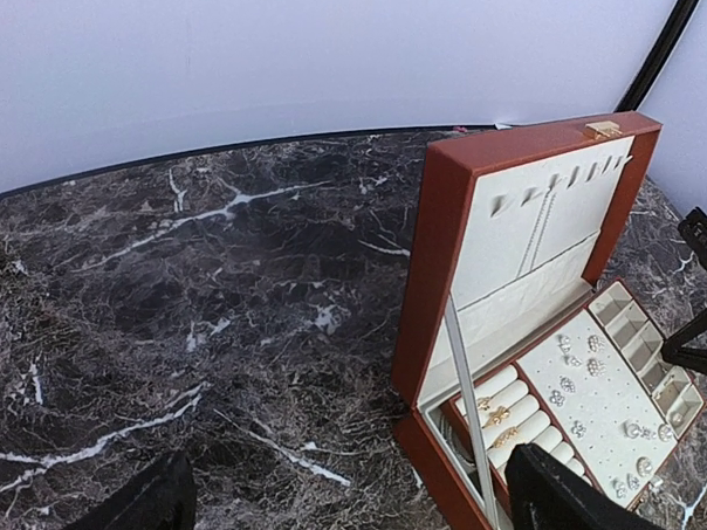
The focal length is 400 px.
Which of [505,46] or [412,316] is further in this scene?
[505,46]

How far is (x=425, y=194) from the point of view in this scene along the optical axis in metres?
0.173

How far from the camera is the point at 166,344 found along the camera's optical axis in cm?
30.4

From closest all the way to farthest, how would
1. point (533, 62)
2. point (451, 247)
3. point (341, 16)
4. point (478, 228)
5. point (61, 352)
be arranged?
point (451, 247), point (478, 228), point (61, 352), point (341, 16), point (533, 62)

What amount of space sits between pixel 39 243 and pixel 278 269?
0.864 feet

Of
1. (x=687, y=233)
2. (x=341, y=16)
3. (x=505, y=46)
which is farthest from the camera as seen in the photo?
(x=505, y=46)

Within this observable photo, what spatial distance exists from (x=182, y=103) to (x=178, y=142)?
0.056 m

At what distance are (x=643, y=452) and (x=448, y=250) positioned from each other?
244 millimetres

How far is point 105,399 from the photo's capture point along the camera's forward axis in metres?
0.265

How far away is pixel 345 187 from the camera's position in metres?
0.446

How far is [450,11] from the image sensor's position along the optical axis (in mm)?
428

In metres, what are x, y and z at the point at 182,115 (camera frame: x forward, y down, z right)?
(0.423, -0.177, -0.202)

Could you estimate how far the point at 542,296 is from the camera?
0.315 meters

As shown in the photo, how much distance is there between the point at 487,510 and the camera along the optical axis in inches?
8.42

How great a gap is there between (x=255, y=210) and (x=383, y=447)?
261 millimetres

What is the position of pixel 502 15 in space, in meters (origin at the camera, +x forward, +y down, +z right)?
(0.453, -0.342, 0.207)

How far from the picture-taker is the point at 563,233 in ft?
0.883

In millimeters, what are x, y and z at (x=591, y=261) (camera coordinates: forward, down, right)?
(338, -3, 228)

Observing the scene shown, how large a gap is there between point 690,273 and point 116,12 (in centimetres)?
83.9

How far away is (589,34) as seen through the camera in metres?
0.517

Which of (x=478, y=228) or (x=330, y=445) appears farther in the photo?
(x=330, y=445)

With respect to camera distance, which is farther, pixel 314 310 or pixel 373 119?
pixel 373 119

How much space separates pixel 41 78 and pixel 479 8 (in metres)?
0.531
